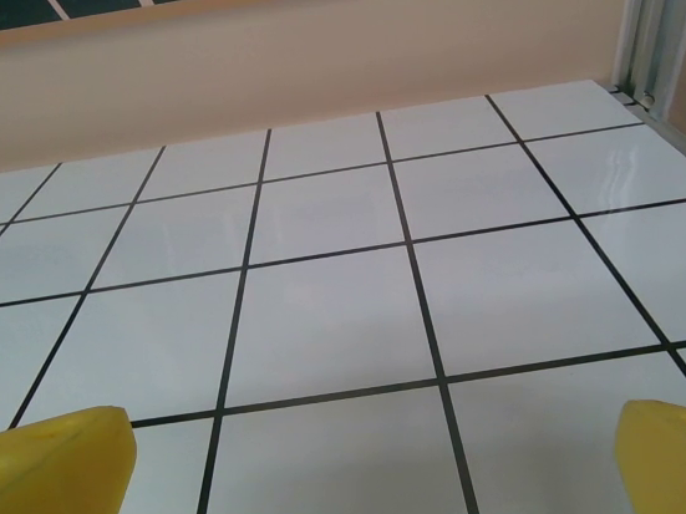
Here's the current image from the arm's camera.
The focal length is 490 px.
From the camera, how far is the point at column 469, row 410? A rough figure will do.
~8 inches
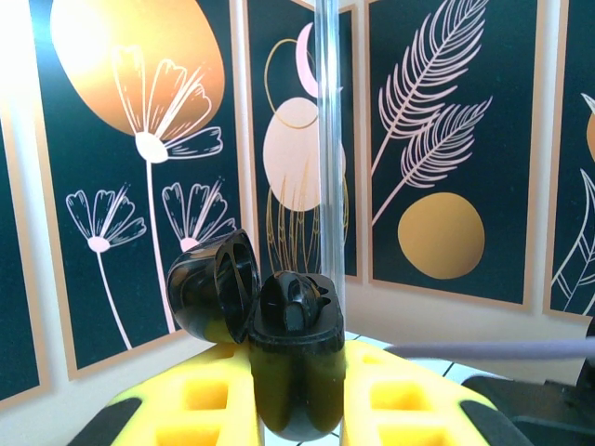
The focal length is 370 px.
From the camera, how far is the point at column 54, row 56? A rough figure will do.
~18 inches
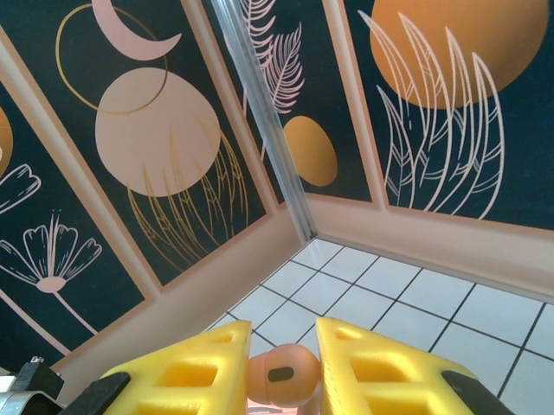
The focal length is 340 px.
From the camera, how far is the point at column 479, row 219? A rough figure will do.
~22 inches
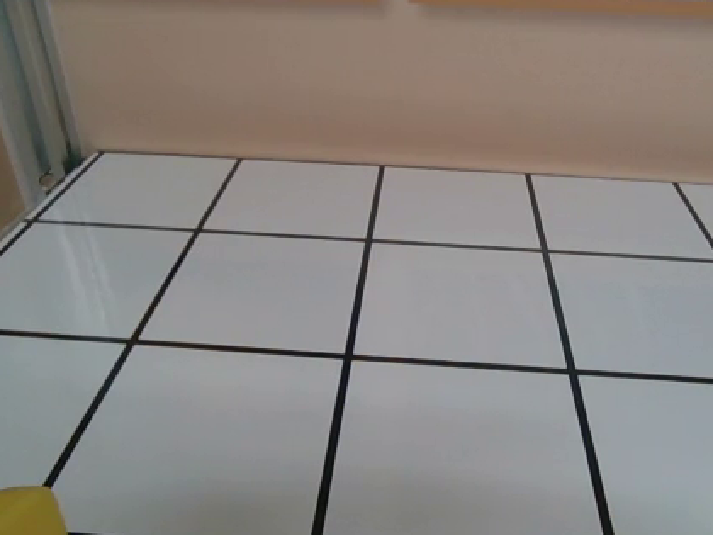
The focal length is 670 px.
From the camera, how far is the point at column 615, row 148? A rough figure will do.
~19 inches
